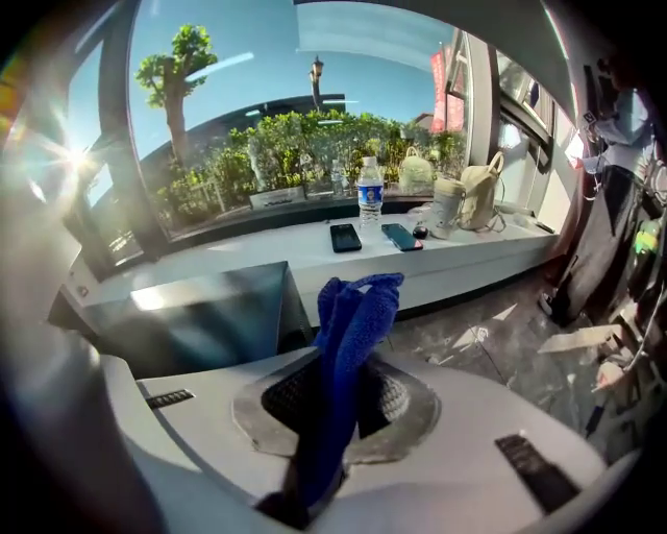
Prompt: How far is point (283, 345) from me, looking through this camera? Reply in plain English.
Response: Close to 15.0 cm.

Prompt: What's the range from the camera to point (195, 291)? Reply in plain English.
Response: 19.5 cm.

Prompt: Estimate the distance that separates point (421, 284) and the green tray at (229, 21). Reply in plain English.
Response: I'd need a view that shows the green tray, and this one doesn't.

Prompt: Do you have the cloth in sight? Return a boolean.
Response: true

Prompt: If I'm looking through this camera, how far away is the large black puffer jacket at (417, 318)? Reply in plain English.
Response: The camera can't see the large black puffer jacket from here.

